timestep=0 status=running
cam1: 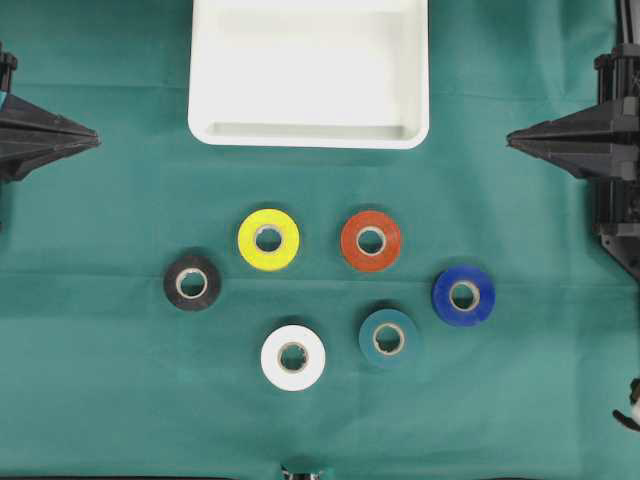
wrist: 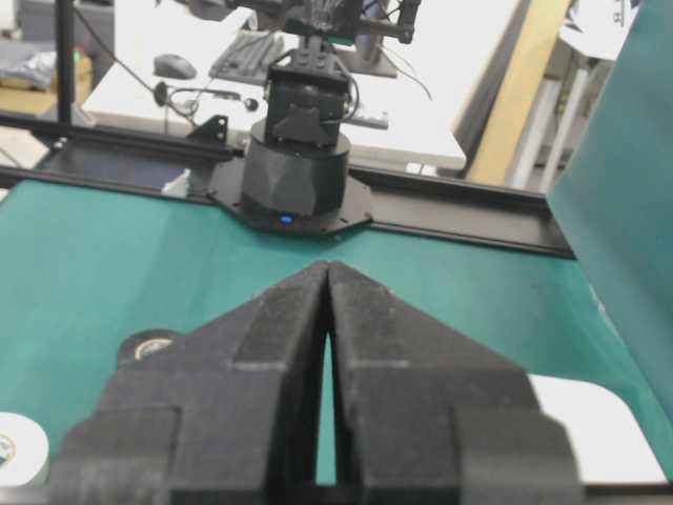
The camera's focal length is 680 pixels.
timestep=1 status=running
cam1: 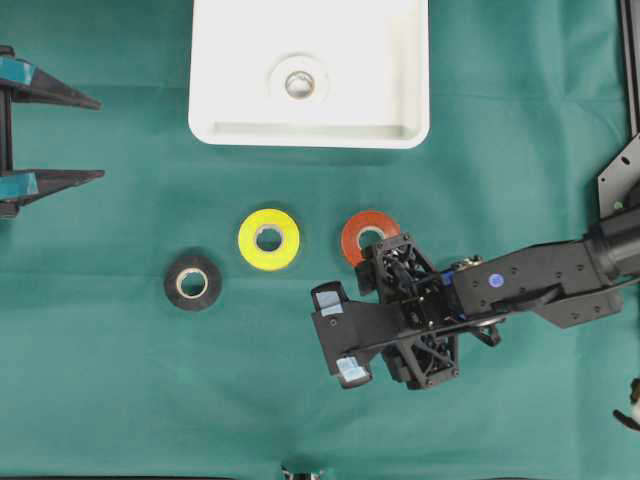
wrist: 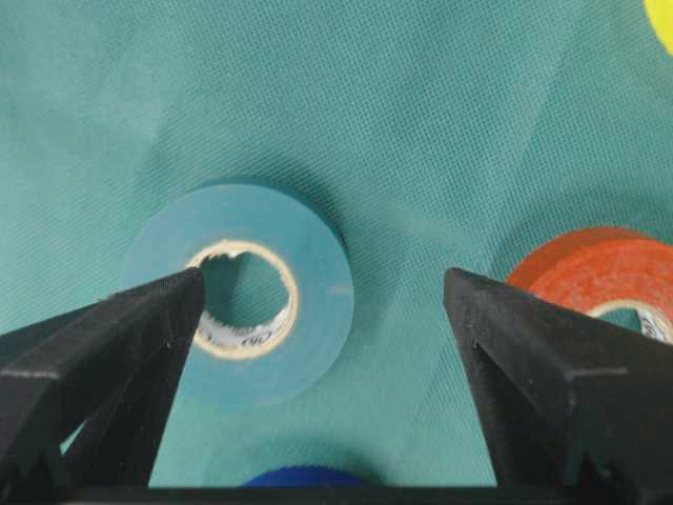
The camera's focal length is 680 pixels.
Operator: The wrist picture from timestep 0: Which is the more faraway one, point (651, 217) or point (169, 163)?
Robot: Point (169, 163), by depth.
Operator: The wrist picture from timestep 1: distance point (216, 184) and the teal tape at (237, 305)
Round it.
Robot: approx 4 cm
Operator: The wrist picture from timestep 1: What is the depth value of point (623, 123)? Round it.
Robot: Point (623, 123) sits about 21 cm away.
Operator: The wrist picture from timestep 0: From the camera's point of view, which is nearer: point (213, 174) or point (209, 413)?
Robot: Point (209, 413) sits closer.
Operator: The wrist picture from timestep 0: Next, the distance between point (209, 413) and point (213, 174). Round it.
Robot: Estimated: 79 cm.
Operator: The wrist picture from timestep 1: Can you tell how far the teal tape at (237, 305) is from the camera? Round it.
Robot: 22 cm or so.
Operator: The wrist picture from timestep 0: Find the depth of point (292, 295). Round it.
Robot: Point (292, 295) sits about 13 cm away.
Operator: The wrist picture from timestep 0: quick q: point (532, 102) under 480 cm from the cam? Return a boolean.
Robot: true
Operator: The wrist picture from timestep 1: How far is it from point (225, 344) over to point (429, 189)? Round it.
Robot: About 8 cm apart.
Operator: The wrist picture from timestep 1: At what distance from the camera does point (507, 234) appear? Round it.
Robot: Roughly 22 cm from the viewpoint.
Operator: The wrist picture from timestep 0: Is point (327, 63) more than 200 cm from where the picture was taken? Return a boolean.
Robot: false
